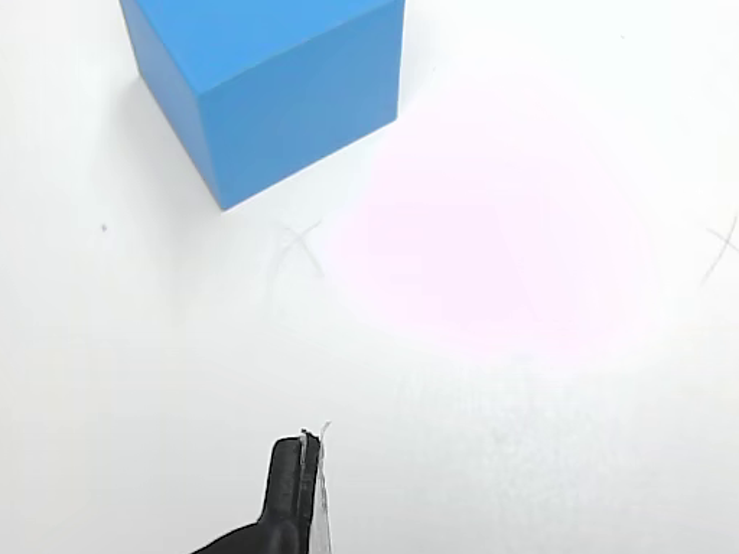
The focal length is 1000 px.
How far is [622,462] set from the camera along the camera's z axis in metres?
0.214

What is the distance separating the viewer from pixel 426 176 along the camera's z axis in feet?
0.792

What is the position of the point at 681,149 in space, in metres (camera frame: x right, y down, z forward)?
(0.081, -0.034, 0.247)

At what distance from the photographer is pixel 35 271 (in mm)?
230

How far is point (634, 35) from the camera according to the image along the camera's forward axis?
0.261 metres

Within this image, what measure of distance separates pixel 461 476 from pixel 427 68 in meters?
0.106

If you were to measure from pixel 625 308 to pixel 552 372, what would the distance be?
2.5cm

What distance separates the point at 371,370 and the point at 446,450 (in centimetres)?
2.5

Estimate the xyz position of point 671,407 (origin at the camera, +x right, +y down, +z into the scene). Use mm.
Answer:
(69, 30, 219)

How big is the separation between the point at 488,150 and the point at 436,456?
7.8 centimetres

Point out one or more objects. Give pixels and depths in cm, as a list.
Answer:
- cube [269,62]: 19.7 cm

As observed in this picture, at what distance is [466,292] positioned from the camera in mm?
229

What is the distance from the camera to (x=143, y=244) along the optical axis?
233 mm

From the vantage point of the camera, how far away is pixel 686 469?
0.213m

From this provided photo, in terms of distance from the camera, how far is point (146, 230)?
23.5 cm
